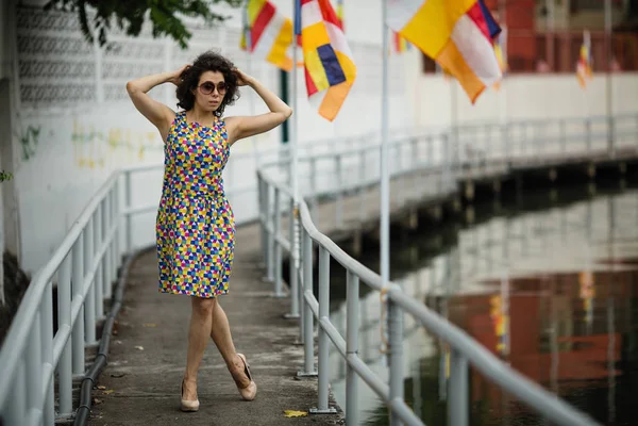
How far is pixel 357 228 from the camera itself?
25.2 meters

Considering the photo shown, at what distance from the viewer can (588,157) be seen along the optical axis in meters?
47.8

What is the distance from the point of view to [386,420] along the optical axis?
11874mm

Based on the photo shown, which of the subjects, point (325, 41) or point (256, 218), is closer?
point (325, 41)

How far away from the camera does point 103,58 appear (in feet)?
61.6

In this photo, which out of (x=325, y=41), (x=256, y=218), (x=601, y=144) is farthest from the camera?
(x=601, y=144)

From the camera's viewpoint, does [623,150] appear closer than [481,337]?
No

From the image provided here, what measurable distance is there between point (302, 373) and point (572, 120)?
41100 mm

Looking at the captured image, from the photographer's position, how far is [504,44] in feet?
158

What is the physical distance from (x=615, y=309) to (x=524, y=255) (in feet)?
24.5

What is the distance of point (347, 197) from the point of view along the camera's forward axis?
101 ft

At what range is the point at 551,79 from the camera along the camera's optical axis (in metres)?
52.8

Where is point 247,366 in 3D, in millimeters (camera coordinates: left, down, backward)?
(399, 853, -9317)

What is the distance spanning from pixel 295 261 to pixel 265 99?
418cm

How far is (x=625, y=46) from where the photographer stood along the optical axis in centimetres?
5691

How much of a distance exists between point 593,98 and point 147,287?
39.3 m

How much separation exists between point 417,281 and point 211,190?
15.2m

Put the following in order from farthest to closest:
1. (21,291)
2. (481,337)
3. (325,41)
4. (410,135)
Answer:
(410,135)
(481,337)
(21,291)
(325,41)

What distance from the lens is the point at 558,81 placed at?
52928 mm

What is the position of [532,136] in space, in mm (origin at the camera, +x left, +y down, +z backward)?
(-6504, -2319, -51174)

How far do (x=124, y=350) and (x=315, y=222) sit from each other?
13.1m

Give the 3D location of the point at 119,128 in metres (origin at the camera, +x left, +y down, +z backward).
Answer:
(2.36, -1.00, -19.84)

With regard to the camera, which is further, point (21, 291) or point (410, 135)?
point (410, 135)
